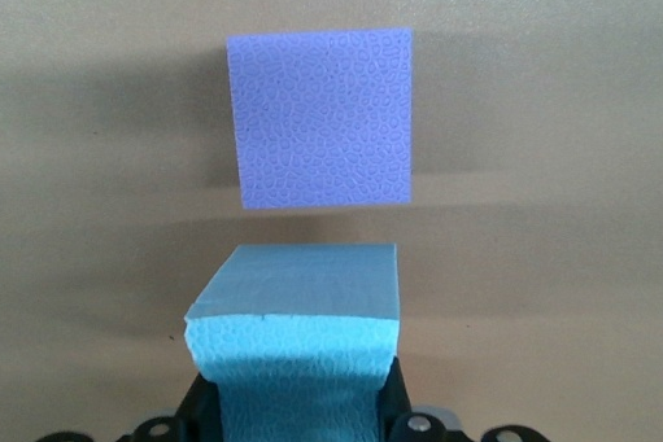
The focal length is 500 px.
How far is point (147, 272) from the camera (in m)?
0.26
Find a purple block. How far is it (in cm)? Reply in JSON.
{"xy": [319, 99], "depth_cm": 16.2}
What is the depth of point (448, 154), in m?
0.23
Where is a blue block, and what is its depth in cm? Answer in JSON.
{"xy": [293, 329], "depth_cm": 12.9}
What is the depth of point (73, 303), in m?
0.26
